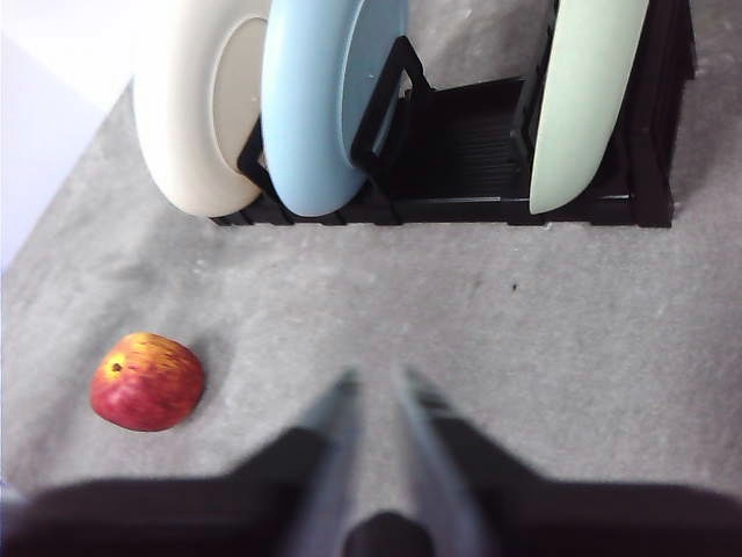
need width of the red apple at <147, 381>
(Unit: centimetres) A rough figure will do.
About 8 cm.

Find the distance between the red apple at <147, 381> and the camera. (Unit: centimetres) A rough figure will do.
The red apple at <147, 381> sits about 37 cm away.

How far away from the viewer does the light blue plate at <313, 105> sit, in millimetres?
The depth is 275 mm.

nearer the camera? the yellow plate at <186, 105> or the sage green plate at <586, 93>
The sage green plate, it seems.

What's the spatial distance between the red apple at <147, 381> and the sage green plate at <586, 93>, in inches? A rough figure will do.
Best guess: 13 in.

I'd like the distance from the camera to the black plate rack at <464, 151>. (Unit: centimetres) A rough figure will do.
I'd say 39 cm.

